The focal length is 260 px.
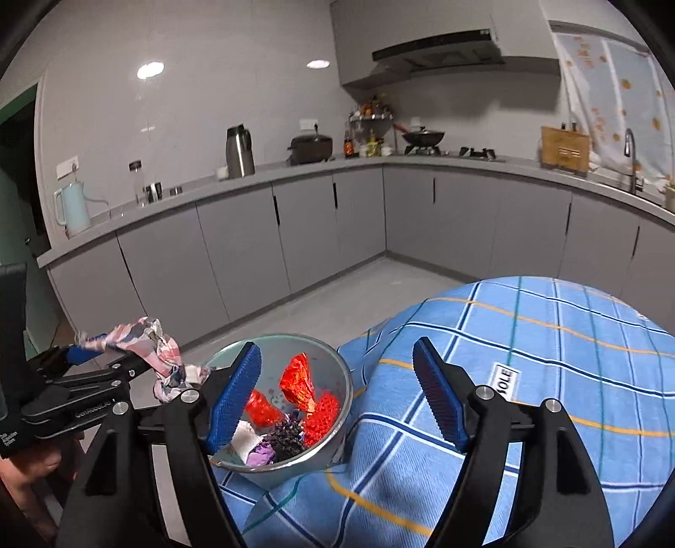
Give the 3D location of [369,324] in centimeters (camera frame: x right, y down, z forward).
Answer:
(18.5, 24.9, 133.6)

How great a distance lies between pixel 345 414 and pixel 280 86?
6.829 feet

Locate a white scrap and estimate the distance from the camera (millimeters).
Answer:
[245,439], 316 millimeters

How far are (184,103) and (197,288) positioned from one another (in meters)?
1.200

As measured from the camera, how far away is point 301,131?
5.911 feet

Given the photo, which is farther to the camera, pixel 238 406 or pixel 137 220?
pixel 137 220

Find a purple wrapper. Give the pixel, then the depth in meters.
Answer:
(262, 455), 0.272 meters

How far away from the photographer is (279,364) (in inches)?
15.71

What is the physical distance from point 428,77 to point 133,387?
2896 millimetres

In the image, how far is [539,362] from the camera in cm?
23.8

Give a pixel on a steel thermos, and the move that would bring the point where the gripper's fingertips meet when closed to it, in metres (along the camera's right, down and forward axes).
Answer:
[239,152], offset (-0.444, -0.622, 0.943)

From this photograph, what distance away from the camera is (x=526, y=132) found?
1208mm

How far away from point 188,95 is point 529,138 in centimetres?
228.3

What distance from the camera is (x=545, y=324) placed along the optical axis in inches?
11.41

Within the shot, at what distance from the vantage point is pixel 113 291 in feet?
2.753

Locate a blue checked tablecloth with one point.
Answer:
(549, 358)

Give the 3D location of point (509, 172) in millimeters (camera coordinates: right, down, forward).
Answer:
(904, -536, 1040)

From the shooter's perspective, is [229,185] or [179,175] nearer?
[229,185]

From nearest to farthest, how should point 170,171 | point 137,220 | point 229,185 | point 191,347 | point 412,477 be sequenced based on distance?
point 412,477
point 137,220
point 229,185
point 191,347
point 170,171

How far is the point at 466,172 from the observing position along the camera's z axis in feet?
4.065

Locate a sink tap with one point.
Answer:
(633,164)

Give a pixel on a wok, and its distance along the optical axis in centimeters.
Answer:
(424, 137), 152.4 centimeters

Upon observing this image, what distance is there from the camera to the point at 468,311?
0.344 metres
